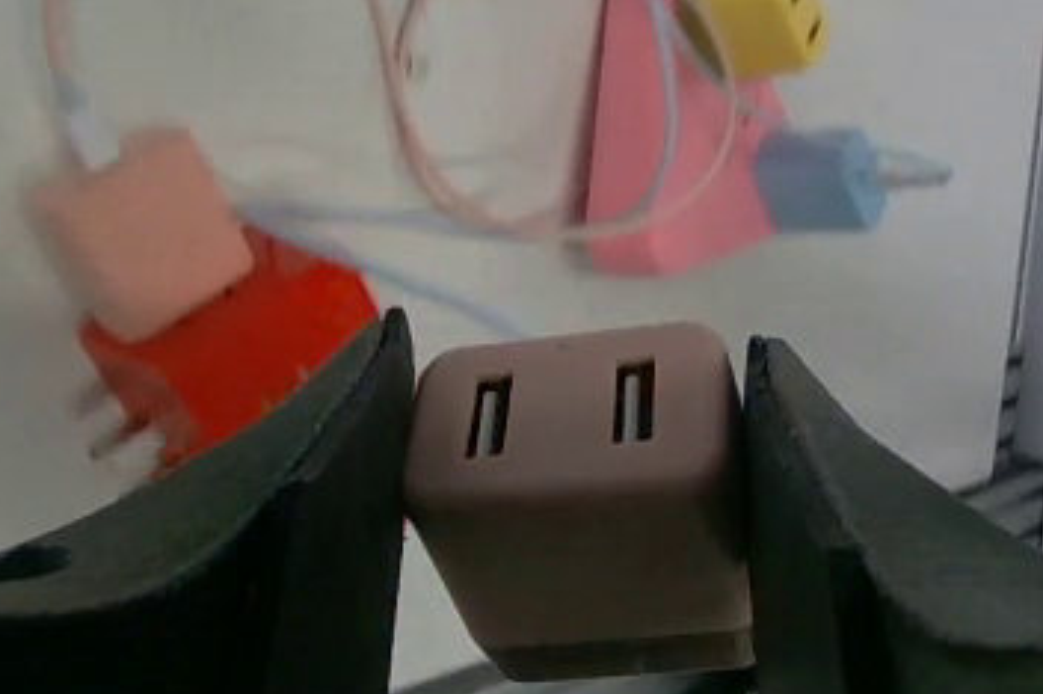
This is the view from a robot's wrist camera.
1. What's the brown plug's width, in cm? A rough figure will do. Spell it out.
four centimetres
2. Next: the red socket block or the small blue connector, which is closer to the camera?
the red socket block
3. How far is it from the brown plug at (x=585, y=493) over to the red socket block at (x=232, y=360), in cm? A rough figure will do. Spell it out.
twenty centimetres
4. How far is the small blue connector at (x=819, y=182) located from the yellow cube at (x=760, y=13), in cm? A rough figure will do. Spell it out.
eight centimetres
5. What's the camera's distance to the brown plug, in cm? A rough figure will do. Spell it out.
twelve centimetres
